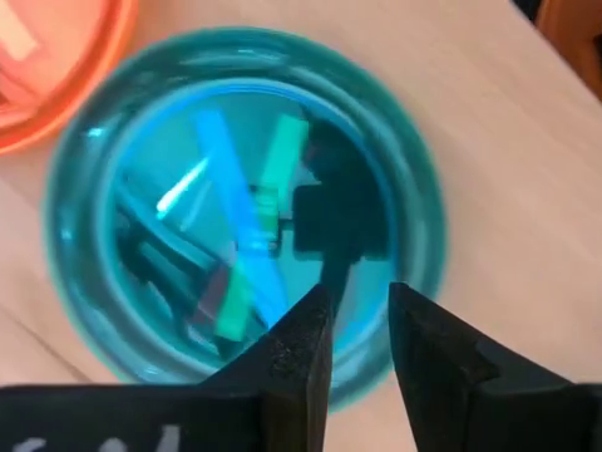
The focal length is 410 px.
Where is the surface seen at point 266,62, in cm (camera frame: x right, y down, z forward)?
(-1.3, -6.1, 15.3)

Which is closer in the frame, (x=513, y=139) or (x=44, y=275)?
(x=513, y=139)

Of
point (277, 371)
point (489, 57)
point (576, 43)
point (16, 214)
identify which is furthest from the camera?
point (576, 43)

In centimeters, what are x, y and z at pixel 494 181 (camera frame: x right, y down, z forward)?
(8.3, -1.9, 16.9)

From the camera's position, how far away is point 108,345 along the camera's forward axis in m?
0.181

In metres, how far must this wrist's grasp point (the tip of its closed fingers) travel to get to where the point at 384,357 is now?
0.076

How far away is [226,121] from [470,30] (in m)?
0.104

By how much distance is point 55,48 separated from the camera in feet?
0.561

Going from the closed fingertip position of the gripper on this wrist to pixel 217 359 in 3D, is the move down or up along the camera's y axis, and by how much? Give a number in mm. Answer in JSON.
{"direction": "down", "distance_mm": 38}

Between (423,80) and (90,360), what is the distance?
35.3 cm

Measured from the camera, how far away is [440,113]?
0.545 ft

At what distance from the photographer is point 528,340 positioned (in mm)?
181

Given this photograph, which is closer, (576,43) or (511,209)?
(511,209)

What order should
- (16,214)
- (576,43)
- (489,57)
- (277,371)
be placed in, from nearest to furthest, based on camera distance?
1. (277,371)
2. (489,57)
3. (16,214)
4. (576,43)

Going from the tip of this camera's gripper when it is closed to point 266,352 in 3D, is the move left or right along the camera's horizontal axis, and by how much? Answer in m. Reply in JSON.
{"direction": "left", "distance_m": 0.023}

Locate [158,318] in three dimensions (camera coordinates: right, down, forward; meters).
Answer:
(-0.060, 0.039, 0.177)

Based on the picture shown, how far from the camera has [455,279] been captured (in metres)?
0.179

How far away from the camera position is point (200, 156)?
16.4 cm

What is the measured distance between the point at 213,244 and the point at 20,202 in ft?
0.861

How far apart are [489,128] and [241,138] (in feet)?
0.335

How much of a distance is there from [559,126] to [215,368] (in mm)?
178

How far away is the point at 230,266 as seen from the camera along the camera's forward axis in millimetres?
170

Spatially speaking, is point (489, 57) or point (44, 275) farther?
point (44, 275)

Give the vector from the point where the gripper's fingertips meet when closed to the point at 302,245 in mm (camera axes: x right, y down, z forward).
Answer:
(-16, -12, 57)

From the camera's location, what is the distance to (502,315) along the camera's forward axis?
0.590 ft

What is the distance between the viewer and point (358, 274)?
0.542ft

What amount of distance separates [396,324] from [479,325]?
10.8 centimetres
